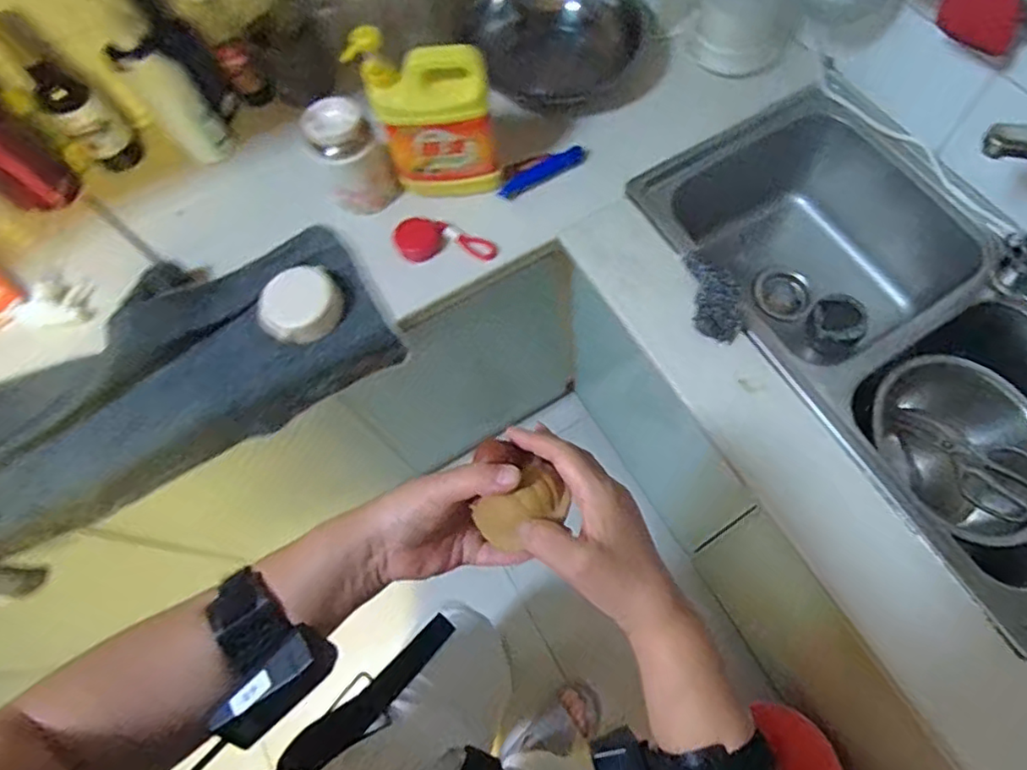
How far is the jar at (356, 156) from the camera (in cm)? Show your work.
Opposite edges: (319, 99), (382, 211)
Real size ≈ 17.5 cm
Size in the image = √((382 − 319)² + (211 − 99)²) = 129 px
Focal length ≈ 600 px
Depth = focal length × real size ÷ size in the image = 600 × 17.5 ÷ 129 = 81.4 cm
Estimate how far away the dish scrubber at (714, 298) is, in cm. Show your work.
Opposite edges: (708, 262), (721, 343)
Real size ≈ 10.8 cm
Size in the image = √((721 − 708)² + (343 − 262)²) = 82 px
Depth = focal length × real size ÷ size in the image = 600 × 10.8 ÷ 82 = 79.0 cm
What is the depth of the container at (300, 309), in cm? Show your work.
Opposite edges: (256, 305), (344, 305)
Real size ≈ 11.5 cm
Size in the image = 344 − 256 = 88 px
Depth = focal length × real size ÷ size in the image = 600 × 11.5 ÷ 88 = 78.4 cm
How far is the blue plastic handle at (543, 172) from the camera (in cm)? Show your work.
Opposite edges: (498, 193), (586, 149)
Real size ≈ 14.7 cm
Size in the image = √((586 − 498)² + (193 − 149)²) = 98 px
Depth = focal length × real size ÷ size in the image = 600 × 14.7 ÷ 98 = 90.0 cm
